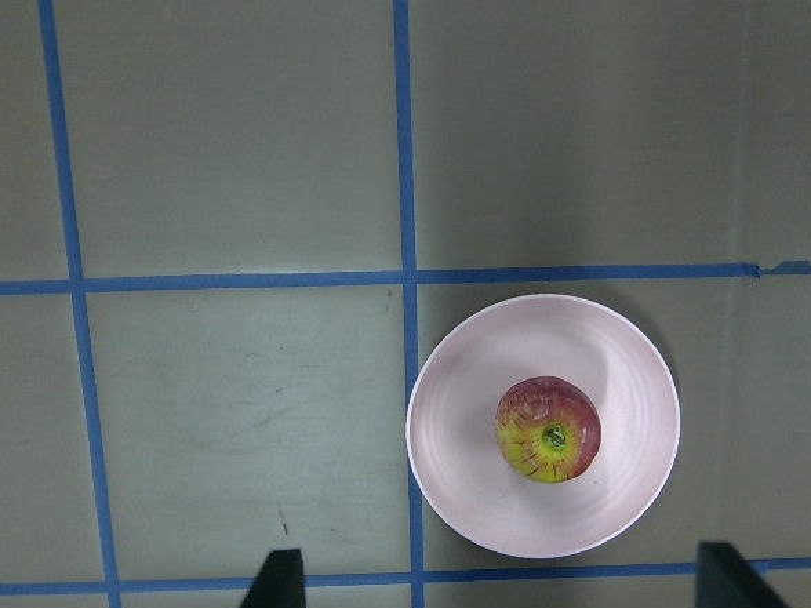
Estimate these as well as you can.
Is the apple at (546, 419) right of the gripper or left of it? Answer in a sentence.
Compared with the jaws, the apple at (546, 419) is off to the right.
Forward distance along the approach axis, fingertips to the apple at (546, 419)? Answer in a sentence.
Ignoring sideways offset, the apple at (546, 419) is ahead of the fingertips along the approach axis by 0.254 m.
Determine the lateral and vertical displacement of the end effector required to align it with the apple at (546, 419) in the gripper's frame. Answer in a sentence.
To line the gripper up with the apple at (546, 419) in its own frame, it should move 0.054 m to the right and 0.026 m down.
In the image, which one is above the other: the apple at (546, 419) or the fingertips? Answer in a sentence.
In the image, the apple at (546, 419) is above the fingertips.
